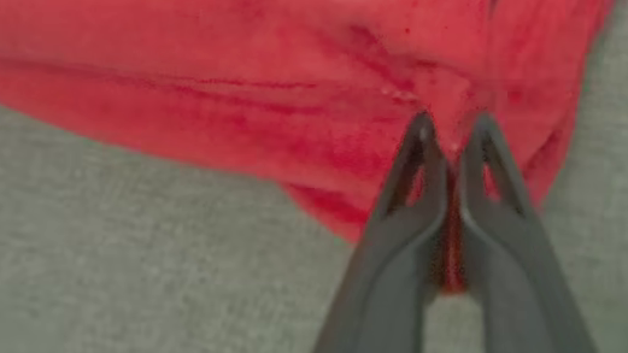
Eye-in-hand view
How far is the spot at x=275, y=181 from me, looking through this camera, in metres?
Looks like 0.166 m.

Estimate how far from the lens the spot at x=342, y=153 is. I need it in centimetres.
Somewhere near 14.9 cm.

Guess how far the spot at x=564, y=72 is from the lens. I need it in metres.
Somewhere near 0.150 m.

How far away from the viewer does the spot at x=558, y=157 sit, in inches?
Somewhere near 5.8 in.

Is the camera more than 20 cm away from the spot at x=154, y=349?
no

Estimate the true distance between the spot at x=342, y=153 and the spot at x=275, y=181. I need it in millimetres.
Around 25 mm, point to point.

